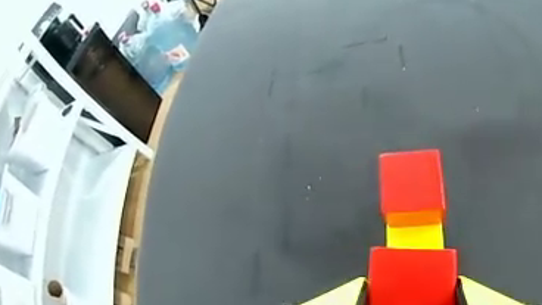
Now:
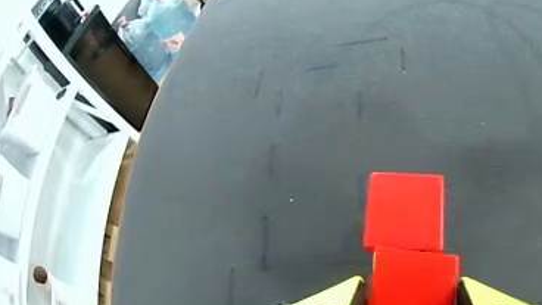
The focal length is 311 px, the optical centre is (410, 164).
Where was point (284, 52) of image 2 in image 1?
[290, 56]
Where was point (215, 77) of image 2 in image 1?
[225, 83]
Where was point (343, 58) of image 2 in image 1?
[347, 58]
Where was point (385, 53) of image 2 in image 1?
[385, 52]
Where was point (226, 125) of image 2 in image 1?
[239, 127]
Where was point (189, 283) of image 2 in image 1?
[211, 274]
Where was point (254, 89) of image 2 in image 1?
[264, 91]
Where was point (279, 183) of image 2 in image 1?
[293, 175]
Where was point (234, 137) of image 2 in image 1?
[249, 137]
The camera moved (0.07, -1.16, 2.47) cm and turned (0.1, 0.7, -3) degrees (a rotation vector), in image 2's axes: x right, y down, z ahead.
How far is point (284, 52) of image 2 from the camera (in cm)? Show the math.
Match in image 1: (290, 56)
Lens distortion: too large to triangulate
Estimated depth ~ 33.3 cm
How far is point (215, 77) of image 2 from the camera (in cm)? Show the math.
Match in image 1: (225, 83)
Lens distortion: too large to triangulate
Estimated depth ~ 32.4 cm
